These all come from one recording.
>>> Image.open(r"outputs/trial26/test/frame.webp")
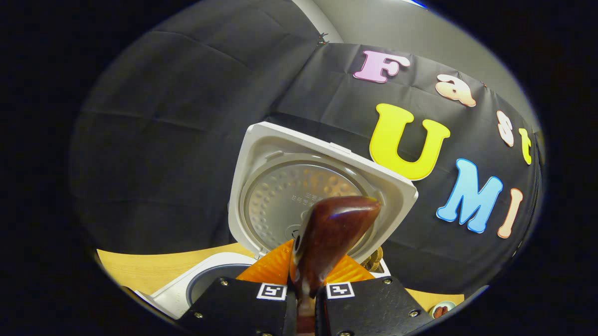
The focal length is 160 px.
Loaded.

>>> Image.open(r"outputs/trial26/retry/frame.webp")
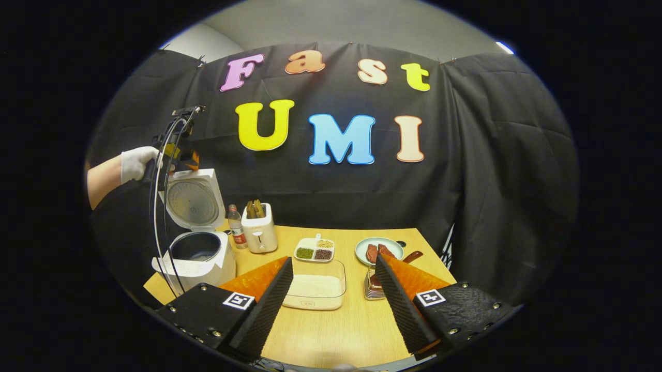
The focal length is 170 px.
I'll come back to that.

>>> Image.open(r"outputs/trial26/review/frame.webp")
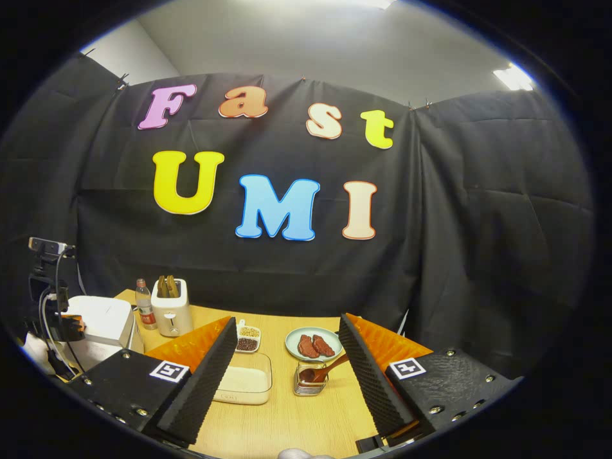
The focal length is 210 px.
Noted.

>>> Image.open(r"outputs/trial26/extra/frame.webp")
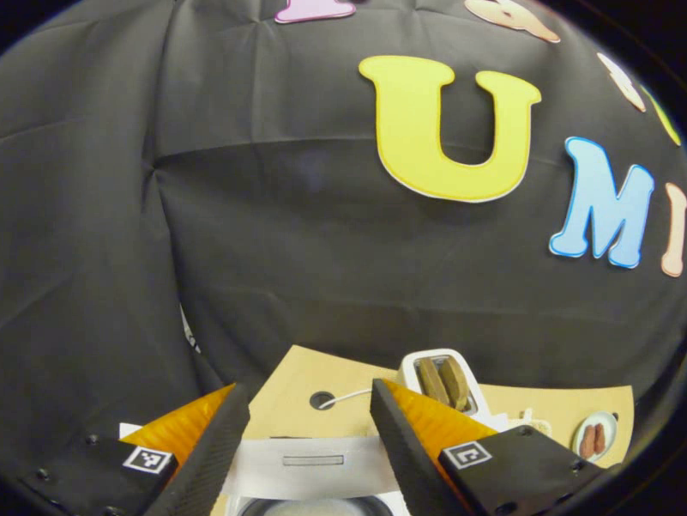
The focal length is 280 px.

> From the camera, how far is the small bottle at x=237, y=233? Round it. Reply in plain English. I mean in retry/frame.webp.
The small bottle at x=237, y=233 is at a depth of 56 cm.
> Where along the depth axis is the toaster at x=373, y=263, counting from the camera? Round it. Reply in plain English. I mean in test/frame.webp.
The camera is separated from the toaster at x=373, y=263 by 26 cm.
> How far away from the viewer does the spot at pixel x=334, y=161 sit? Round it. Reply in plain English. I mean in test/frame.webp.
The range from the camera to the spot at pixel x=334, y=161 is 16 cm.
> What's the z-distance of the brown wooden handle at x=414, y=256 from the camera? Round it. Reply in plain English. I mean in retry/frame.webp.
The camera is separated from the brown wooden handle at x=414, y=256 by 36 cm.
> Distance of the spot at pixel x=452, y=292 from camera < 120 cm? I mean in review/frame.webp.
yes
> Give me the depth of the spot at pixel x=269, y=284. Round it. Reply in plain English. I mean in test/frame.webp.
Looking through the camera, the spot at pixel x=269, y=284 is about 6 cm away.
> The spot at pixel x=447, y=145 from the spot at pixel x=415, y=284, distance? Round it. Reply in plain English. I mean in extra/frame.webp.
The straight-line distance between the spot at pixel x=447, y=145 and the spot at pixel x=415, y=284 is 33 cm.
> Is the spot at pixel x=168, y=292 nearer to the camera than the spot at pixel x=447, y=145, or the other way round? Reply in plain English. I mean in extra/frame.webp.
Of the spot at pixel x=447, y=145 and the spot at pixel x=168, y=292, the lower depth value goes to the spot at pixel x=447, y=145.
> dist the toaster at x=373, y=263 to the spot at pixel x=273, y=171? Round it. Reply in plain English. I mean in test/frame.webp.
In the real scene, the toaster at x=373, y=263 and the spot at pixel x=273, y=171 are separated by 31 cm, point to point.
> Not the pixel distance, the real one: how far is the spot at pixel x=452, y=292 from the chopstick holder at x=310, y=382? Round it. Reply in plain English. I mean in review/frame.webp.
Measured in 3D, the distance from the spot at pixel x=452, y=292 to the chopstick holder at x=310, y=382 is 75 cm.
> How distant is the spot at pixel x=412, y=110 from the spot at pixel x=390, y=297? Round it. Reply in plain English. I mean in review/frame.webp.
The spot at pixel x=390, y=297 and the spot at pixel x=412, y=110 are 130 cm apart.
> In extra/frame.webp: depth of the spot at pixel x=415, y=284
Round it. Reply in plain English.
The spot at pixel x=415, y=284 is at a depth of 58 cm.
